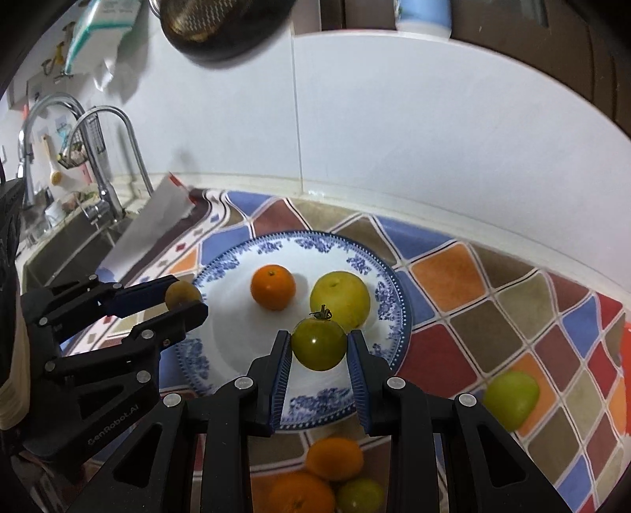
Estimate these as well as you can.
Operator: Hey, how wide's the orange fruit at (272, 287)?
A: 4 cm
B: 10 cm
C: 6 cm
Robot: A
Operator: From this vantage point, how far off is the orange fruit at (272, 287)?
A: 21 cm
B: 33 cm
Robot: A
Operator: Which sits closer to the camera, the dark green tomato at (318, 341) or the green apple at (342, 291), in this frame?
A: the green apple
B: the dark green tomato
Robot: B
